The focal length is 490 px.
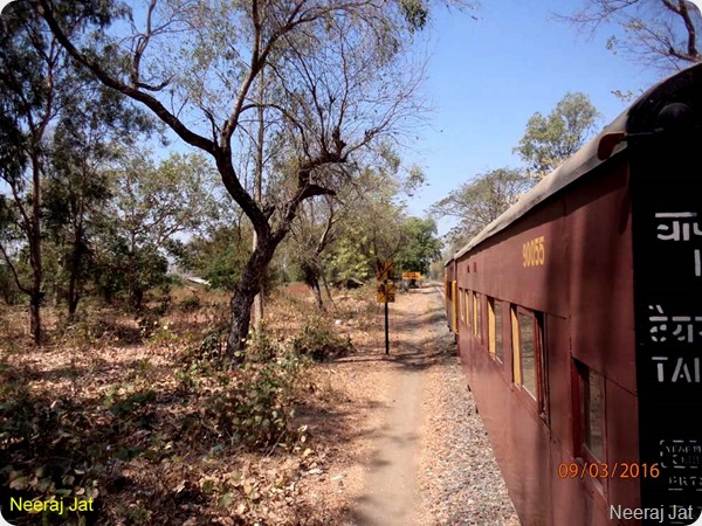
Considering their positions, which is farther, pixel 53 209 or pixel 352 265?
pixel 352 265

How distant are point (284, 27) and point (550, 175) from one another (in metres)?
8.83

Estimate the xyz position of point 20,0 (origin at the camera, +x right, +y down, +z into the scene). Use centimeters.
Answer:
(-658, -523, 977)

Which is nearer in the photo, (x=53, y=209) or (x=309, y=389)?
(x=309, y=389)

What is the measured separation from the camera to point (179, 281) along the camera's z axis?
24.9m

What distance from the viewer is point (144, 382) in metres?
8.56

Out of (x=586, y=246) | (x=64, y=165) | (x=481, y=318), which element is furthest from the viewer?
(x=64, y=165)

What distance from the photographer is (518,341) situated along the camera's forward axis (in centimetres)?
385

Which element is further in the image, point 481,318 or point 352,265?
point 352,265

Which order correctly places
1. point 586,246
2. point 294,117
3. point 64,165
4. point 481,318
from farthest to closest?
point 64,165
point 294,117
point 481,318
point 586,246

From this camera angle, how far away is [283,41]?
419 inches

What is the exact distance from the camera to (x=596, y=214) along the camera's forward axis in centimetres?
196

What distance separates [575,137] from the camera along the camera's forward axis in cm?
2417

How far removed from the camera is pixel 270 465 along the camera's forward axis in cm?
589

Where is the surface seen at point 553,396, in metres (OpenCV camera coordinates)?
(1.13, 0.75, 2.74)

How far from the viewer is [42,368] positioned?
10.7m

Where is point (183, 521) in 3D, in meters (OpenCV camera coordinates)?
(-1.45, 2.24, 4.24)

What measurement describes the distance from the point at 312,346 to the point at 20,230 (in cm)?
1160

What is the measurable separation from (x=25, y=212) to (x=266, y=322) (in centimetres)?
873

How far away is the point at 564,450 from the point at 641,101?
1.76m

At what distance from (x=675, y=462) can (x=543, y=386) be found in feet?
4.64

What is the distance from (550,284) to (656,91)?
127cm

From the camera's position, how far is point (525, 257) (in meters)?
3.35
